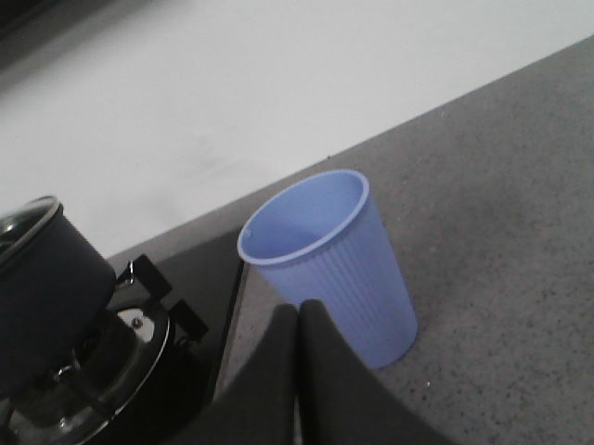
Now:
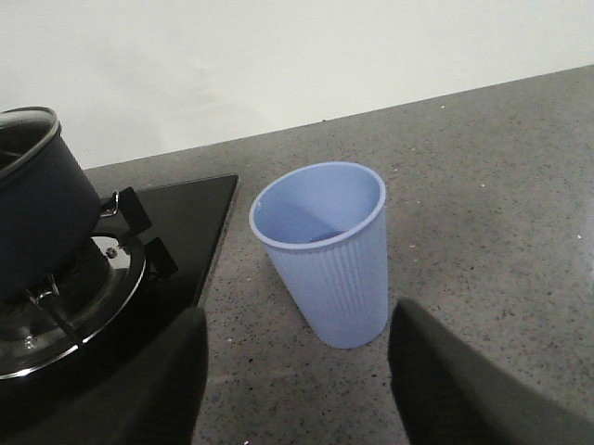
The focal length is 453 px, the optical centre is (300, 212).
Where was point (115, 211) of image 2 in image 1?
[132, 281]
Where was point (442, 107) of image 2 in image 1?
[442, 114]
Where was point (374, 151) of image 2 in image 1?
[381, 170]
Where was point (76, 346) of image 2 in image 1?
[107, 421]
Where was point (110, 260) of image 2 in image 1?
[137, 329]
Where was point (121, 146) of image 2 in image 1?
[142, 224]
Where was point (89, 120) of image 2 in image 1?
[109, 206]
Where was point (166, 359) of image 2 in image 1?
on the gripper
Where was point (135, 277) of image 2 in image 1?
[160, 342]
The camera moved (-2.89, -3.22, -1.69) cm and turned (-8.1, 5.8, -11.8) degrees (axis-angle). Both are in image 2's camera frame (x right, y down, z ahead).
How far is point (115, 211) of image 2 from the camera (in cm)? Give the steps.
Match in image 1: (132, 281)
Lens distortion: small
With the camera's turn undone = (132, 281) rotated by (8.1, -5.8, 11.8) degrees = (75, 177)
Disparity in x = 75 - 115 = -40 px
Pixels from centre = 75 - 300 = -225 px
Depth = (focal length * move right - pixels from centre * move ahead) / disparity = (453 * (-2.89) - (-225) * (-1.69)) / (-40) = (-1309.17 - 380.25) / (-40) = -1689.42 / (-40) = 42.2 cm
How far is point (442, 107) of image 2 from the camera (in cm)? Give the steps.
Match in image 1: (442, 114)
Lens distortion: small
With the camera's turn undone = (442, 114) rotated by (8.1, -5.8, 11.8) degrees = (421, 76)
Disparity in y = 76 - 107 = -31 px
Pixels from centre = 76 - 212 = -136 px
Depth = (focal length * move down - pixels from centre * move ahead) / disparity = (453 * (-3.22) - (-136) * (-1.69)) / (-31) = (-1458.66 - 229.84) / (-31) = -1688.5 / (-31) = 54.5 cm
